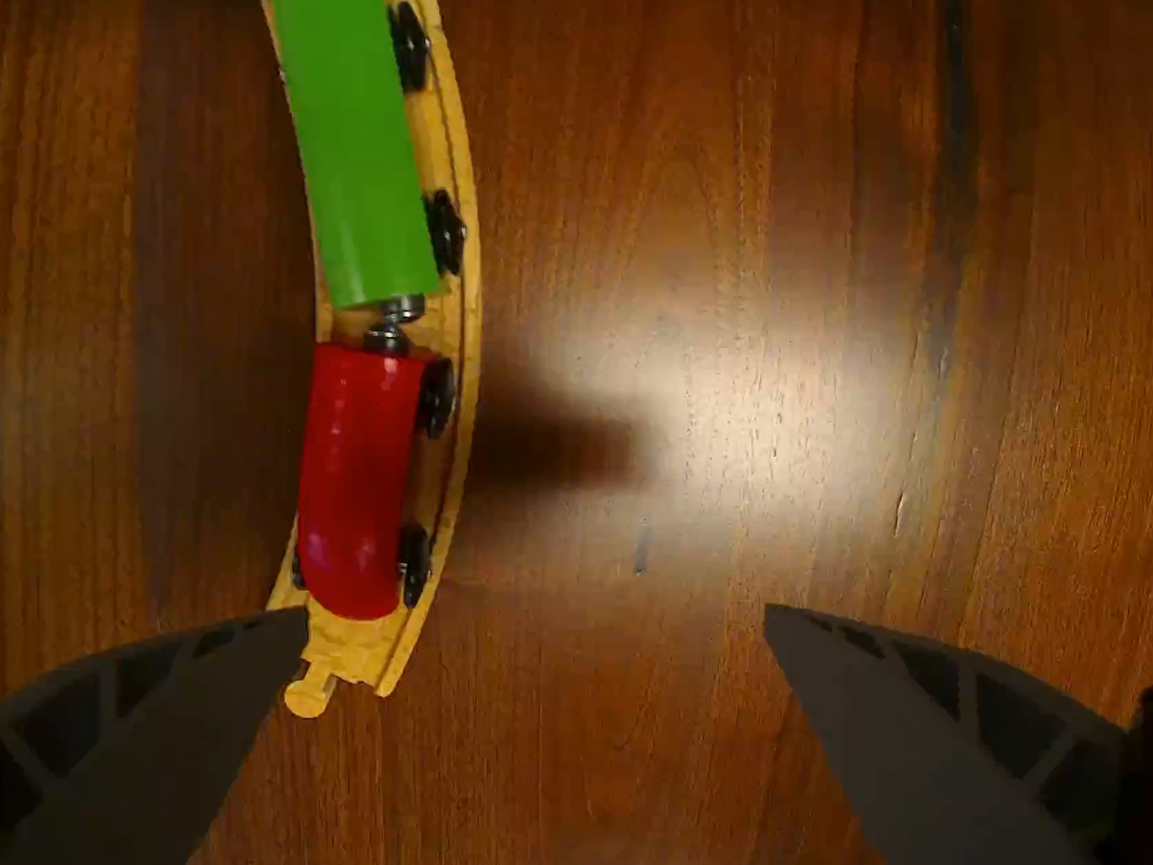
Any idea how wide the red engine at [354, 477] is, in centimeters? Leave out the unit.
2.2
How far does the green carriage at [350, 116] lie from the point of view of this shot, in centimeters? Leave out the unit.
11.9
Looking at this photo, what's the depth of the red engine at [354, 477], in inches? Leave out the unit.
5.3
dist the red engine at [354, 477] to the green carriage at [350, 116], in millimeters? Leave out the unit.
70
